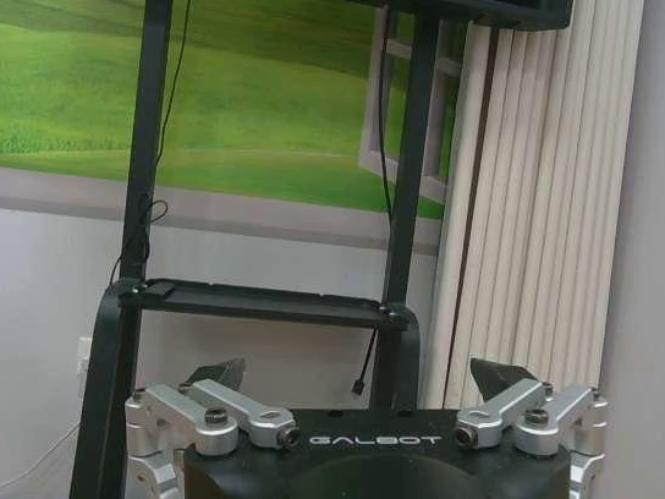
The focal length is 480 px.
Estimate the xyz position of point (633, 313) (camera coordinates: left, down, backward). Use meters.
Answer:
(-0.617, 0.132, -0.964)

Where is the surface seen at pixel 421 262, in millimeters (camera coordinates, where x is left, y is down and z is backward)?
(-204, 30, -1098)

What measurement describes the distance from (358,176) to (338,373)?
17.72 inches

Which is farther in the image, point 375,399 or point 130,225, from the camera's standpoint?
point 375,399

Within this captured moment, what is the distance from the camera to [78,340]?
1019 mm

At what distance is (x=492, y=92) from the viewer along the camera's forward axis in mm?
952

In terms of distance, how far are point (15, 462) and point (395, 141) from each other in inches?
42.75

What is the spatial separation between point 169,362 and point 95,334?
0.976 feet

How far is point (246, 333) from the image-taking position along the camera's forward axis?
3.479ft

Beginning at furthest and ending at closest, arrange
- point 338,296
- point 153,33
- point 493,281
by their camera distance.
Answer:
point 338,296, point 493,281, point 153,33

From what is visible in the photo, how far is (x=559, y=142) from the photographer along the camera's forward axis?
0.967m

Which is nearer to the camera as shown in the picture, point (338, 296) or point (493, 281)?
point (493, 281)

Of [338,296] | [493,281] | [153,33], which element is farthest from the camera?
[338,296]

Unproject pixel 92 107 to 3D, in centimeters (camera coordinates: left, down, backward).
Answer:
(49.9, -29.6, -99.5)

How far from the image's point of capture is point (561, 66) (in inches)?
37.82

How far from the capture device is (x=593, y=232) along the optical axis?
0.982 meters

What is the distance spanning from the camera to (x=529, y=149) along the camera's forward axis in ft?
3.155

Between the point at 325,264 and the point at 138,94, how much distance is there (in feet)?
1.657

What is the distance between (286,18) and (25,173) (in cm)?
63.6

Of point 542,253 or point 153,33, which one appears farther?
point 542,253

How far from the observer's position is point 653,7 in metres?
0.993

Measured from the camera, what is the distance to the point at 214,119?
1025 mm

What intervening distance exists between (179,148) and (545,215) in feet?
2.550
